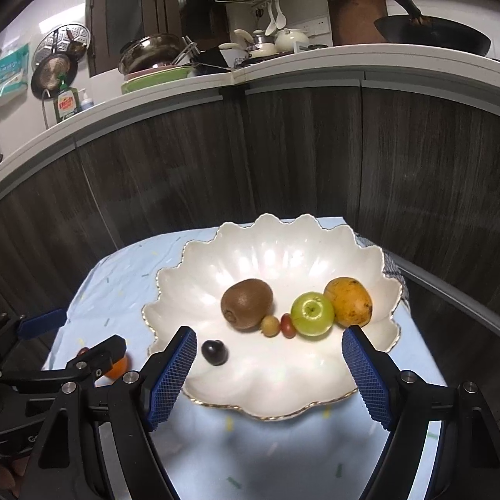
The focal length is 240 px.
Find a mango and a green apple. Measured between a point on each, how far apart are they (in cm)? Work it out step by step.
Mango: at (348, 301), depth ≈ 24.4 cm
Green apple: at (312, 314), depth ≈ 23.9 cm
Gap in the image plane ≈ 4.2 cm
Depth gap = 24.4 - 23.9 = 0.5 cm
Distance = sqrt(gap in the image plane^2 + depth gap^2) = sqrt(4.2^2 + 0.5^2) = 4.2 cm
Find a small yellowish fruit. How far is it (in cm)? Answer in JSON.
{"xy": [270, 325], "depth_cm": 25.9}
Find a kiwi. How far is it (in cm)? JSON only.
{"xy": [247, 304], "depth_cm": 25.4}
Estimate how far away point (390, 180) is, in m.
0.36
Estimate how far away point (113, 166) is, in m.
0.44
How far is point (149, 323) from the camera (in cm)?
23.0
